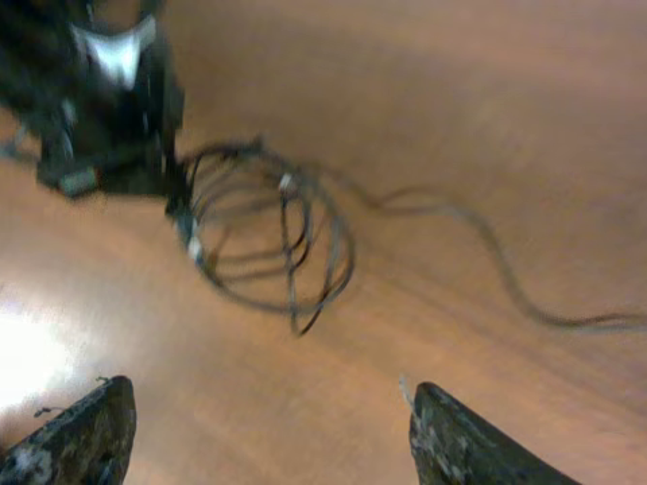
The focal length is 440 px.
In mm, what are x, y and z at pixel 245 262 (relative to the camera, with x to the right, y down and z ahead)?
(-78, 20, 433)

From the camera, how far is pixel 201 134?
49.9 centimetres

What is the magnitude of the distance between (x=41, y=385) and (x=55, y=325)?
6.3 centimetres

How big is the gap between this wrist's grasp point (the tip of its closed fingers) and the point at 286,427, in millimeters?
306

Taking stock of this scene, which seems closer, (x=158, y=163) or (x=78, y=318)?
(x=158, y=163)

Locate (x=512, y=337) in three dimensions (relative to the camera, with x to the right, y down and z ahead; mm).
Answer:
(152, 77, 372)

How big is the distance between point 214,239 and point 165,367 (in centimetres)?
13.6

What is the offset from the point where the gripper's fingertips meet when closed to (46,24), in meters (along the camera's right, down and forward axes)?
(-0.127, -0.143, 0.108)

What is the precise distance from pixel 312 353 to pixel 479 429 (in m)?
0.33

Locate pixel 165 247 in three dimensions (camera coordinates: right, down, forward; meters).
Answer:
(-0.170, 0.005, 0.454)

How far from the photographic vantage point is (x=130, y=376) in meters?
0.41

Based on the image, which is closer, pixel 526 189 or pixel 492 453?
pixel 492 453

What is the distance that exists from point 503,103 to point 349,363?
0.29 meters

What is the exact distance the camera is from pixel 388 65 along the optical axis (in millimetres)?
488

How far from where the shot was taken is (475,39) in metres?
0.48

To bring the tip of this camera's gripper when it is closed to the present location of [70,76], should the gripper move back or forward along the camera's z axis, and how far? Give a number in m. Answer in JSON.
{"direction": "forward", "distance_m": 0.123}

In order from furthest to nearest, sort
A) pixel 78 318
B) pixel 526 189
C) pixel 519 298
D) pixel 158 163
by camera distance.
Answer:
1. pixel 78 318
2. pixel 526 189
3. pixel 519 298
4. pixel 158 163

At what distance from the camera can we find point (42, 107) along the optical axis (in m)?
0.22

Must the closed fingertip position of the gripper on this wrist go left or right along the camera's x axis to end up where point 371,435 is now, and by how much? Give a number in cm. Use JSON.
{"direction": "right", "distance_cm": 4.9}

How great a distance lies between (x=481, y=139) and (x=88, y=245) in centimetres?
43.2

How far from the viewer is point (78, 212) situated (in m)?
0.49

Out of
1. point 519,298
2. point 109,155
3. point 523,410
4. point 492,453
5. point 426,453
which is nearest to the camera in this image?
point 492,453

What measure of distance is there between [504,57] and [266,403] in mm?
415

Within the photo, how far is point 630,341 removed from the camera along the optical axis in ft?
1.18

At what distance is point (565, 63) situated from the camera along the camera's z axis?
17.79 inches

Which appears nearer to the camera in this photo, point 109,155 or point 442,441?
point 442,441

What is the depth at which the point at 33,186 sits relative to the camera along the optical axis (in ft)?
1.69
